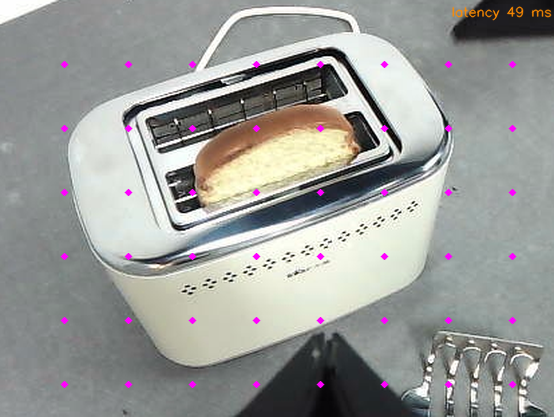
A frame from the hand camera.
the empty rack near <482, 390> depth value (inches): 18.7
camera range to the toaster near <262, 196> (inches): 14.7
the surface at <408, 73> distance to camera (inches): 16.9
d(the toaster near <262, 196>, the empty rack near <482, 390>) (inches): 10.0
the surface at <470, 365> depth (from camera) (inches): 19.2
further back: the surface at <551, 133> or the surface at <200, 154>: surface at <551, 133>
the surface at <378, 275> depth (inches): 18.4
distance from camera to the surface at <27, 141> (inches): 26.5
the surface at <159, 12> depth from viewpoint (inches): 30.5
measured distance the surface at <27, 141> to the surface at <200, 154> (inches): 14.5
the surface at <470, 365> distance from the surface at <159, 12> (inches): 22.0
